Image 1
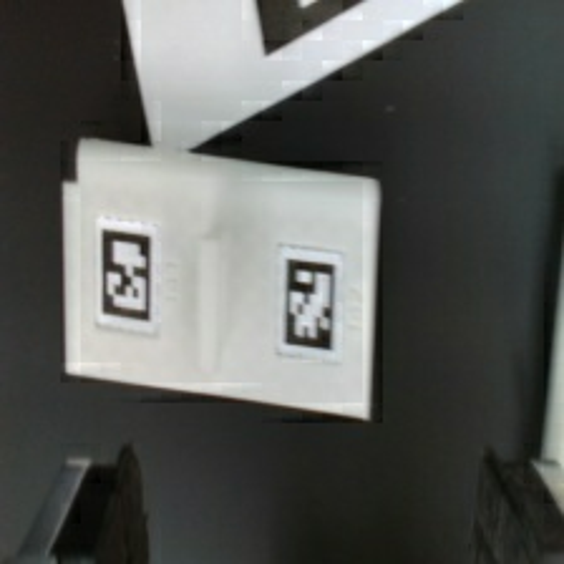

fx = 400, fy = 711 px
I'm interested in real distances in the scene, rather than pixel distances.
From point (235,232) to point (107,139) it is 6.1 centimeters.
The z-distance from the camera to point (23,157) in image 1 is 17.0 centimeters.
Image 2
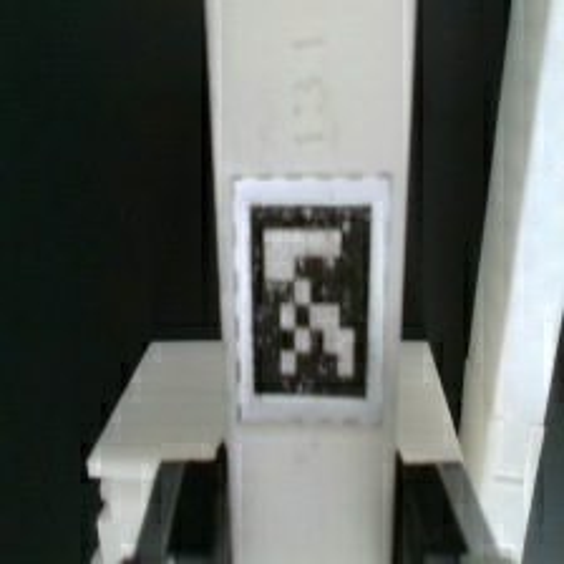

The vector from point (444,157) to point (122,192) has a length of 14.8 centimeters.
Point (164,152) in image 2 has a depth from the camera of 18.4 centimeters.
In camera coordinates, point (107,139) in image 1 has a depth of 16.8 centimeters.
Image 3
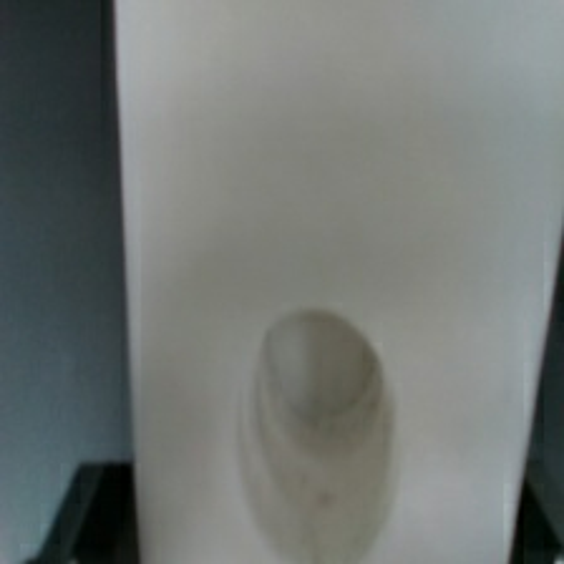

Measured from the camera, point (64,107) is 9.0 centimeters away.
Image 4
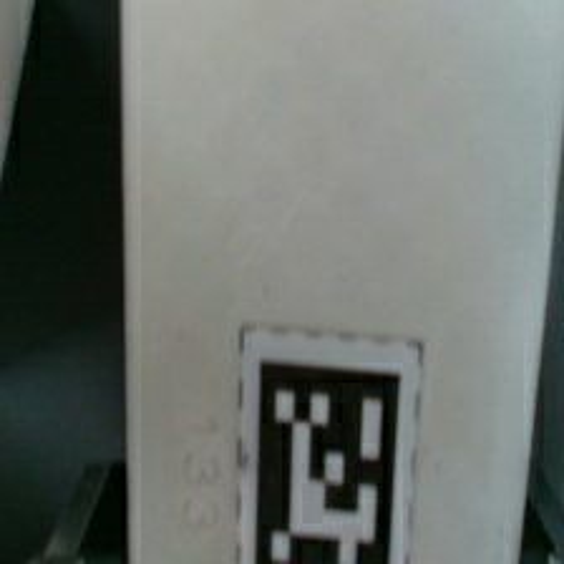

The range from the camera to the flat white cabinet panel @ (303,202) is 5.7 centimeters.
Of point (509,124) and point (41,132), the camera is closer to point (509,124).
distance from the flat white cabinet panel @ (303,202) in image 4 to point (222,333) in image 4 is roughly 1.6 centimeters
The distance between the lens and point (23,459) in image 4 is 11.0 centimeters.
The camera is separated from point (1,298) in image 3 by 10.2 centimeters.
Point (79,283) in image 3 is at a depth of 9.8 centimeters.
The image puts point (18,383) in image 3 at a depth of 10.6 centimeters.
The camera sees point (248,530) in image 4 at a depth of 6.2 centimeters.
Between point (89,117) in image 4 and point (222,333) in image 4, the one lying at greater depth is point (89,117) in image 4.
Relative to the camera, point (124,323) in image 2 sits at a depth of 20.4 centimeters.
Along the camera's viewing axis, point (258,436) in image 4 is 6.0 centimeters out.
